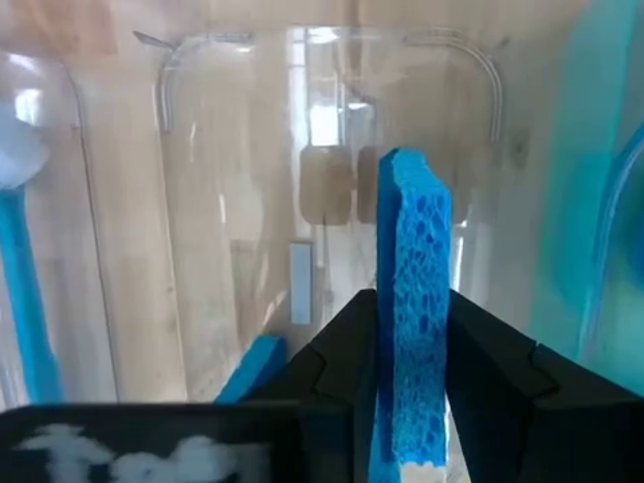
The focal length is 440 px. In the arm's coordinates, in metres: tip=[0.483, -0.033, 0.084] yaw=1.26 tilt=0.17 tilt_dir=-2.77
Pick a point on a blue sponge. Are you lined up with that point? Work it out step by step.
Blue sponge: at (409, 269)
Where the gripper would land: (417, 312)
Error right in the image: about -0.002 m
Error up in the image: about 0.018 m
Image right, in the arm's axes = (cos(yaw), sin(yaw)) = (cos(1.26), sin(1.26)) = (0.306, 0.952)
Image up, in the arm's axes = (-sin(yaw), cos(yaw)) = (-0.952, 0.306)
Move = error right * image right + error up * image up = -0.002 * (0.306, 0.952) + 0.018 * (-0.952, 0.306) = (-0.018, 0.004) m
Target = tip + move = (0.483, -0.033) + (-0.018, 0.004) = (0.465, -0.029) m
Length of the move = sqrt((-0.018)^2 + 0.004^2) = 0.018 m
Lined up (within 0.02 m)? 0.018 < 0.02, so yes
